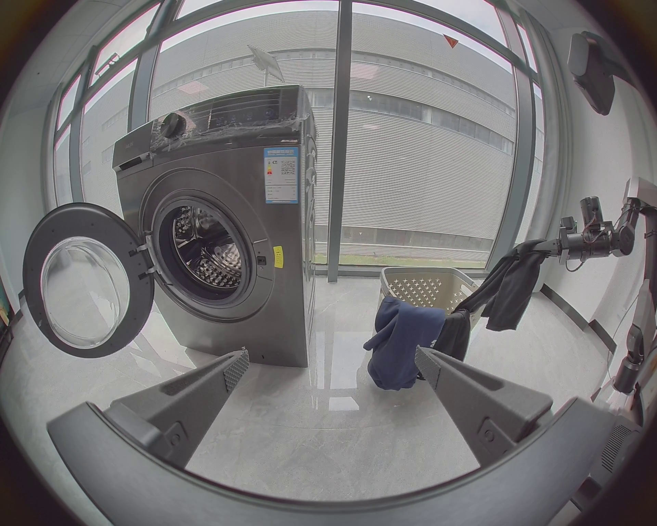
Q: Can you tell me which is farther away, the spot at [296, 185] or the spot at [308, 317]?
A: The spot at [308, 317]
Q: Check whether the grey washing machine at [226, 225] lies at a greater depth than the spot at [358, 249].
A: No
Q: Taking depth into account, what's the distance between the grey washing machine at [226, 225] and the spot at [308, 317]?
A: About 0.368 m
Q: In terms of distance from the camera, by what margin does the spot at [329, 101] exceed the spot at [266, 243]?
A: About 0.401 m
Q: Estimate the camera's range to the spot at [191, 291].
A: About 0.472 m
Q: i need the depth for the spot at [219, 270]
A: About 0.557 m
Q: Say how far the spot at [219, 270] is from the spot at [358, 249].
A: About 0.931 m
